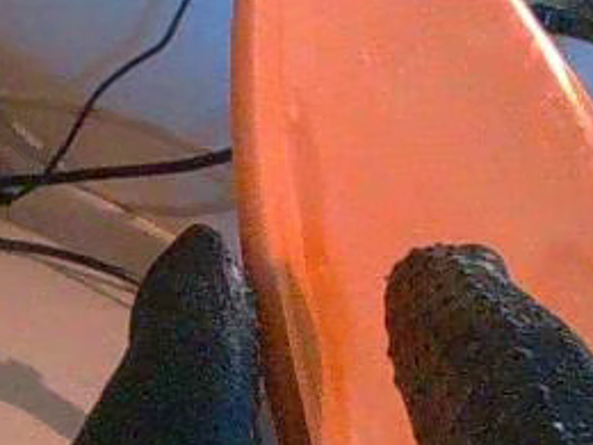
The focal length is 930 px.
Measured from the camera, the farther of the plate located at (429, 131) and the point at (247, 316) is the plate located at (429, 131).
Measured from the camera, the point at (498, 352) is 79 mm away.
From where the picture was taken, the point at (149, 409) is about 69 mm away.
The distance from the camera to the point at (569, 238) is 251 mm.
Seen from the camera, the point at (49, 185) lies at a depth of 547 mm.
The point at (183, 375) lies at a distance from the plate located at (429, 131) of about 134 mm.
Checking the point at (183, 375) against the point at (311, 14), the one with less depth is the point at (183, 375).
